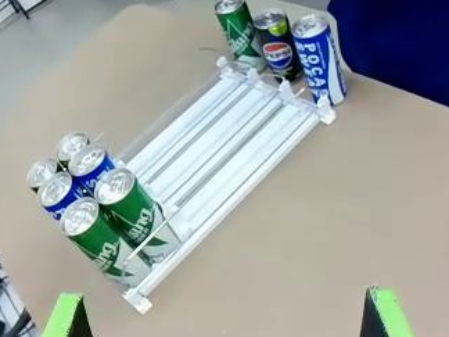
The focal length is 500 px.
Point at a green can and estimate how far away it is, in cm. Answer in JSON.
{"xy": [121, 196], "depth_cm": 53.9}
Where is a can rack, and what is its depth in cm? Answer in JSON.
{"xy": [216, 143], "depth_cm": 74.8}
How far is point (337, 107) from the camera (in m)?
0.723
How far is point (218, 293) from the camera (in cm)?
58.0
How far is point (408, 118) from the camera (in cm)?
66.1
